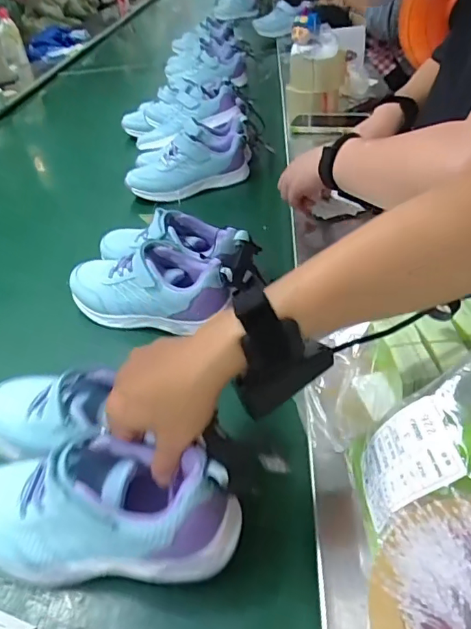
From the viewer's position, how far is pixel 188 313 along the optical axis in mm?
536

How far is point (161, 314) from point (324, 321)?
282 mm

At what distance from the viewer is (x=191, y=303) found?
52.5 centimetres

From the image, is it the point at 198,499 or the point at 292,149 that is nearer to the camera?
the point at 198,499

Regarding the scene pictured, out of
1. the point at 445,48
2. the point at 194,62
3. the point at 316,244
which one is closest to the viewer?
the point at 316,244

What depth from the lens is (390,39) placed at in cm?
162.9

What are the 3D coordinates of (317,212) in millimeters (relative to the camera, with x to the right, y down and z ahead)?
(115, -144, 691)

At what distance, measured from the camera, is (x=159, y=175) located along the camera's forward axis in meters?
0.838

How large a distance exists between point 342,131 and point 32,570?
878 millimetres

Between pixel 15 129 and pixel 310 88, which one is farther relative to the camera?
pixel 15 129

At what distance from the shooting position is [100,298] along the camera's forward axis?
57.6 cm

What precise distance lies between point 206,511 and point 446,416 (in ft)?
0.511

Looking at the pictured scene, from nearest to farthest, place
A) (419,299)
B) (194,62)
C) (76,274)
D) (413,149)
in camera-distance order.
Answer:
(419,299) < (413,149) < (76,274) < (194,62)

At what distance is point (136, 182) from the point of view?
842 millimetres

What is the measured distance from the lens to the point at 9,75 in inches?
76.02

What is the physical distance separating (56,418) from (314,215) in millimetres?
460

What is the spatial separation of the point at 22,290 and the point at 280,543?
0.547m

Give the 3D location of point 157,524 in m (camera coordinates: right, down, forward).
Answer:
(-0.050, 0.134, 0.312)

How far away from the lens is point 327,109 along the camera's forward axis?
1.024 m

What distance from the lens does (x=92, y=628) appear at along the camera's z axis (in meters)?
0.330

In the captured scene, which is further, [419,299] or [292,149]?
[292,149]

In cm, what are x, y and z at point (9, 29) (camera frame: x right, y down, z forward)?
(-91.8, -116.0, 199.2)

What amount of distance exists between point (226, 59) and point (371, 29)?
494 millimetres
